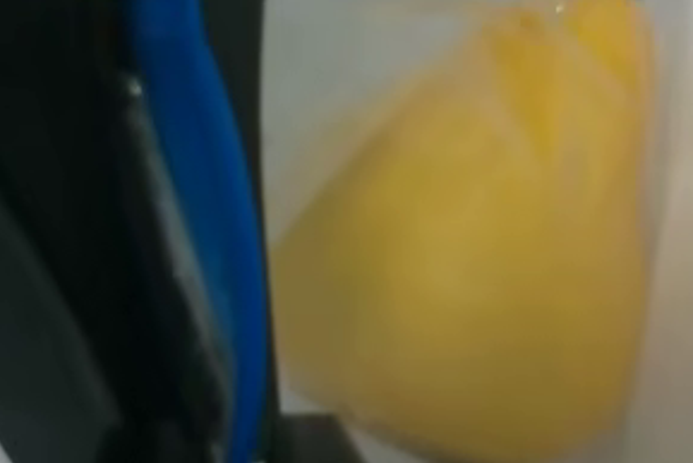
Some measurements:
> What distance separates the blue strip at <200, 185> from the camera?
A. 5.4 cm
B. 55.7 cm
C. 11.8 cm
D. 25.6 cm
C. 11.8 cm
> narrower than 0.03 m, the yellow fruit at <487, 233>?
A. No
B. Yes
A. No
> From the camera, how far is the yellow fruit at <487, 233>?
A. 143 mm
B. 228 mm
B. 228 mm
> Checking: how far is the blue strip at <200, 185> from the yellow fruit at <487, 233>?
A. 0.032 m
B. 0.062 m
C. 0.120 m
C. 0.120 m
